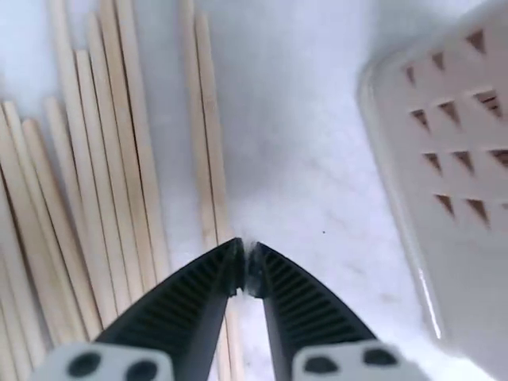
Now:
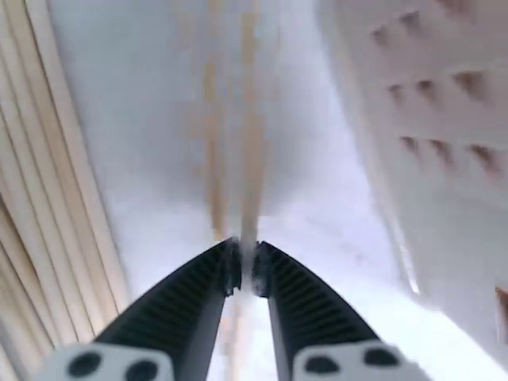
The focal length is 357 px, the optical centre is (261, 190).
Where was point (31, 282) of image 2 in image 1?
[89, 307]
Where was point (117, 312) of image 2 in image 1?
hidden
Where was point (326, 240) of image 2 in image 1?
[362, 285]
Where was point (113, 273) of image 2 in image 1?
hidden
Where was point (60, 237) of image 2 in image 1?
[125, 266]
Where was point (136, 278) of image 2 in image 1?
hidden
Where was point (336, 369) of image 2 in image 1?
on the gripper
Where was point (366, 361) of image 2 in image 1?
on the gripper
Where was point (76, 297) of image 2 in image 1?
hidden
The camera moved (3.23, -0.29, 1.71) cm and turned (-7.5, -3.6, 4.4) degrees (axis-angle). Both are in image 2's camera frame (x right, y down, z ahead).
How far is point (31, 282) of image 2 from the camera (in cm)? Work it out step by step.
In image 1: (89, 307)
Lens distortion: small
With the camera's turn undone = (89, 307) rotated by (7.5, 3.6, -4.4) degrees = (128, 266)
Shift in x = 128 - 31 = 97 px
Pixels from centre = 128 - 261 = -133 px
Depth = (focal length × move right - pixels from centre × move ahead) / shift = (357 × 3.23 - (-133) × 1.71) / 97 = (1153.11 - (-227.43)) / 97 = 1380.54 / 97 = 14.2 cm
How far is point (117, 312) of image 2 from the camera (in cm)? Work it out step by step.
In image 1: hidden, so can't triangulate
Depth ≈ 14.8 cm
